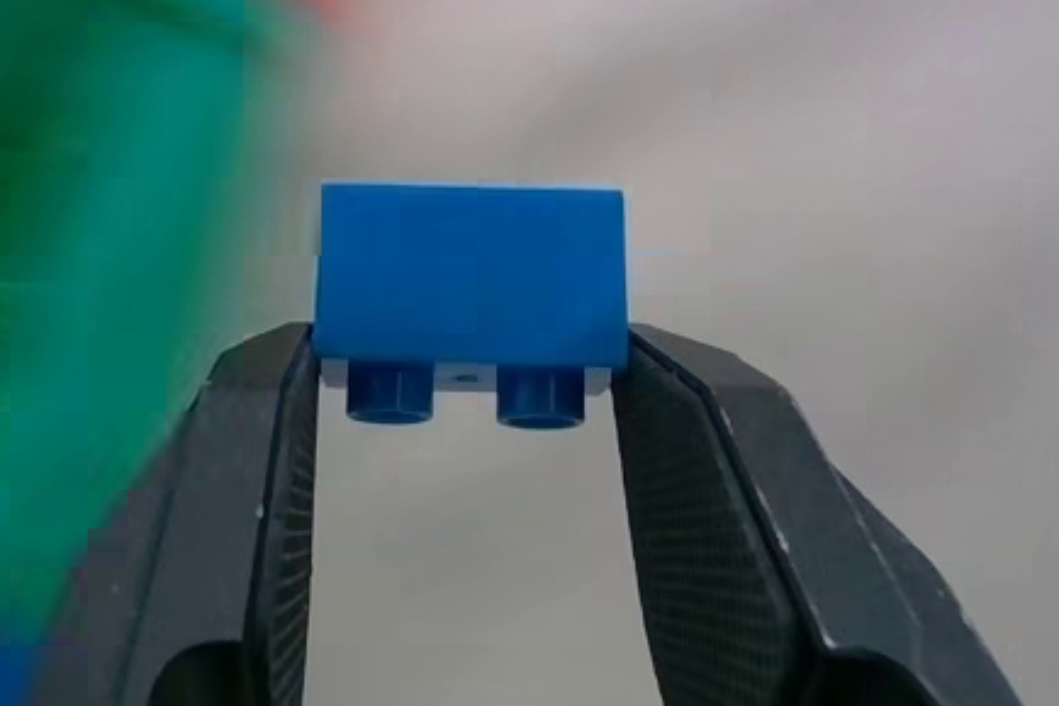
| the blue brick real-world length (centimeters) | 3.0 |
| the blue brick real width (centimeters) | 2.1 |
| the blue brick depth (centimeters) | 9.4 |
